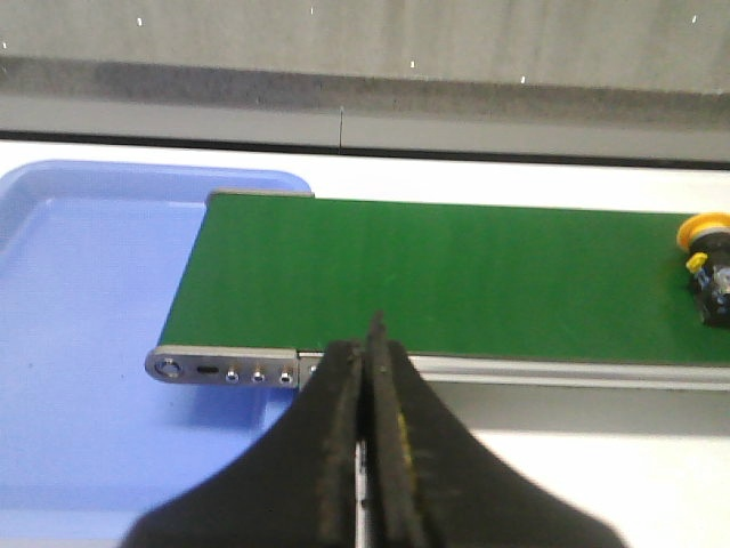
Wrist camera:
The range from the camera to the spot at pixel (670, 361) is 32.0 centimeters.
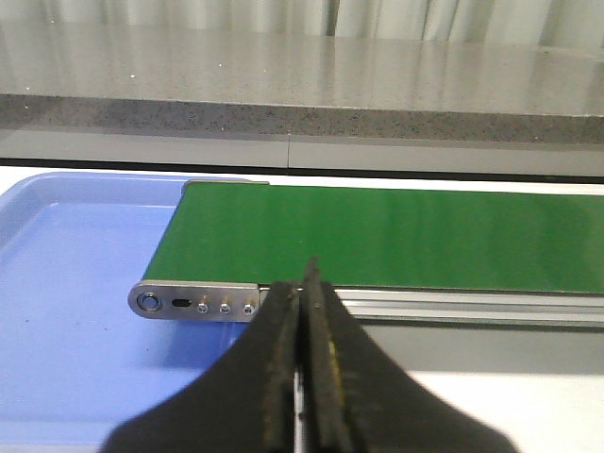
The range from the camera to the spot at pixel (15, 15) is 104.8 centimeters.
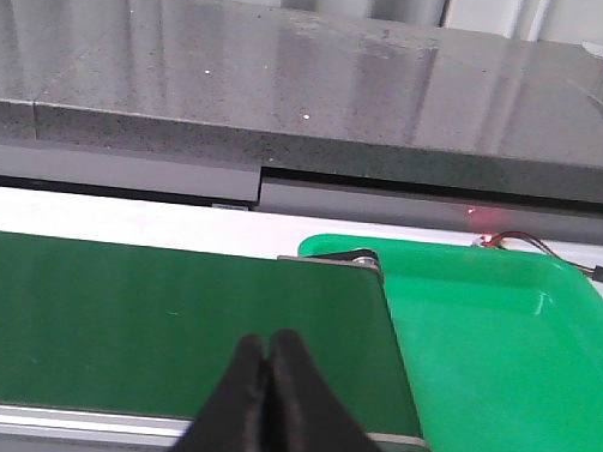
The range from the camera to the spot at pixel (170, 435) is 29.7 centimeters.
